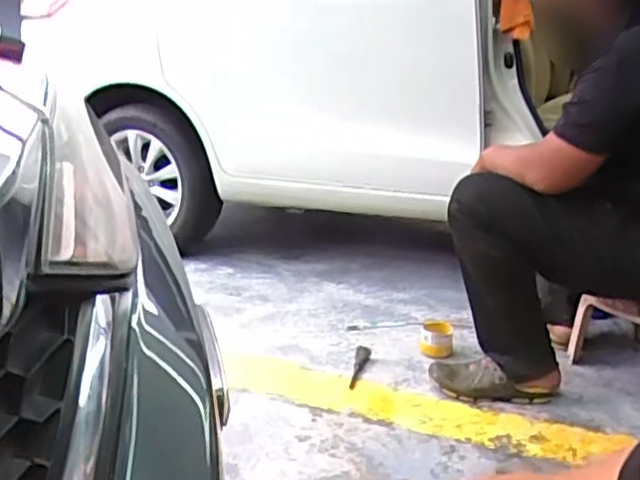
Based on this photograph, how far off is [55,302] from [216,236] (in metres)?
2.235

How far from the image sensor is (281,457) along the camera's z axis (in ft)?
4.234

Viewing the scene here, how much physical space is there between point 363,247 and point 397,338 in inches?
26.30

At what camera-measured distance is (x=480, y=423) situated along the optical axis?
1.419 m

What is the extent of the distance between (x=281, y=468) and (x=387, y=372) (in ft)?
1.525

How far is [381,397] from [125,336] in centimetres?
117.7

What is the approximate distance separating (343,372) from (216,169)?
3.297ft

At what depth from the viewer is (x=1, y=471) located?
30.7 centimetres

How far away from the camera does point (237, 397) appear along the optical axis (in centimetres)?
149.1

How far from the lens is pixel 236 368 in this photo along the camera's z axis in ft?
5.282

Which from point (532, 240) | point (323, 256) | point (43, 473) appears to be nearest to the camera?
point (43, 473)

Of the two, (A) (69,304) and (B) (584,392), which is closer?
(A) (69,304)

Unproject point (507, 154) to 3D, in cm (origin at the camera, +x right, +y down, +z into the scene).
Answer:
(41.8, -19.0, 148.4)

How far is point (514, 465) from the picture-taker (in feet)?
4.225

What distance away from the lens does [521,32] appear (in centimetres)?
193.9

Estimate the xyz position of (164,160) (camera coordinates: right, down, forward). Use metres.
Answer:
(-0.567, -0.289, 2.426)

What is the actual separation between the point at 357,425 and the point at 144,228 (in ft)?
2.916

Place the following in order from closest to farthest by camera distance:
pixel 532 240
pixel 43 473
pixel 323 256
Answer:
pixel 43 473 < pixel 532 240 < pixel 323 256

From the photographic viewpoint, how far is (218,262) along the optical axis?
244.2cm

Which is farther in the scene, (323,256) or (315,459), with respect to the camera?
(323,256)

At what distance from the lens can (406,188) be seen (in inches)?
92.75

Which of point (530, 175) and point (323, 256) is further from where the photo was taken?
point (323, 256)

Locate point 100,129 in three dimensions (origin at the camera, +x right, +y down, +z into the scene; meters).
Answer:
(-0.237, -0.118, 0.715)
